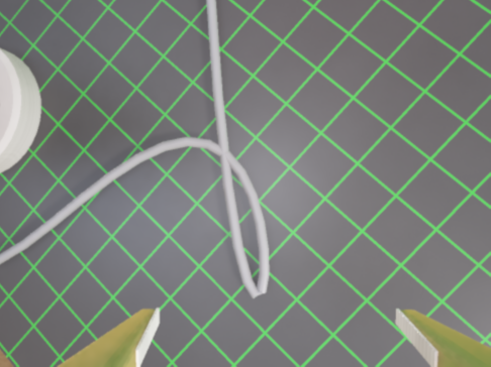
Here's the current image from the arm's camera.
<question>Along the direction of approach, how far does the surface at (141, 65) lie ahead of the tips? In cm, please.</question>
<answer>12.6 cm.</answer>
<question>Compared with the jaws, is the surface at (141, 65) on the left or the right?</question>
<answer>Left.</answer>
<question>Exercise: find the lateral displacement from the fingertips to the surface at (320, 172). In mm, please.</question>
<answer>Right 34 mm.</answer>
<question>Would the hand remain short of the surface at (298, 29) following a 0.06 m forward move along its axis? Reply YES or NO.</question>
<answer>YES.</answer>
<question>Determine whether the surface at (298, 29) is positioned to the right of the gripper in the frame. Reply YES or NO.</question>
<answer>YES.</answer>
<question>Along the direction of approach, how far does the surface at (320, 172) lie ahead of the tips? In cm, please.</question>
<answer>9.7 cm.</answer>
